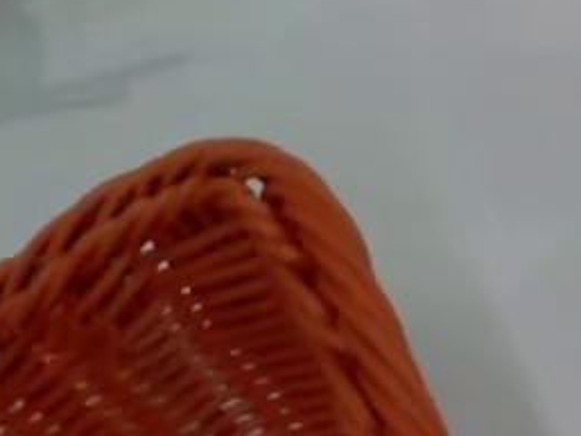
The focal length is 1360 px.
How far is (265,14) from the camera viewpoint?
1.840 ft

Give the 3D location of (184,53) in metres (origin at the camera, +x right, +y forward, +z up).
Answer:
(-0.043, 0.551, 0.067)

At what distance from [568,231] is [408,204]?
5.4cm

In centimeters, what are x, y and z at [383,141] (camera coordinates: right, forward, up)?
(3.4, 50.3, 2.8)

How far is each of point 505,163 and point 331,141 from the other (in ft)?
0.207

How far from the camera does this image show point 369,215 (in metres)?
0.478

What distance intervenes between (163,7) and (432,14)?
0.366 feet

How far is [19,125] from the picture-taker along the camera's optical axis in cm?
53.1

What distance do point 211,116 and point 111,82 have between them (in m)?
0.048

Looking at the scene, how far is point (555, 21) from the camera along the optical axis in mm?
538

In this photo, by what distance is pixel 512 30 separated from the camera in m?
0.538

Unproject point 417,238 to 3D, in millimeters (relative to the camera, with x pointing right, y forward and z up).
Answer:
(43, 468, -7)

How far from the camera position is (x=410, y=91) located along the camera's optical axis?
52.0cm

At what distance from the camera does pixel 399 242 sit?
46.8 cm

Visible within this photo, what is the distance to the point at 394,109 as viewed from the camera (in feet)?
1.687

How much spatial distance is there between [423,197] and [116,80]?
0.140 meters

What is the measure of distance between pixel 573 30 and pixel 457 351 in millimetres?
160

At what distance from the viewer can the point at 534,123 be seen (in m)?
0.501
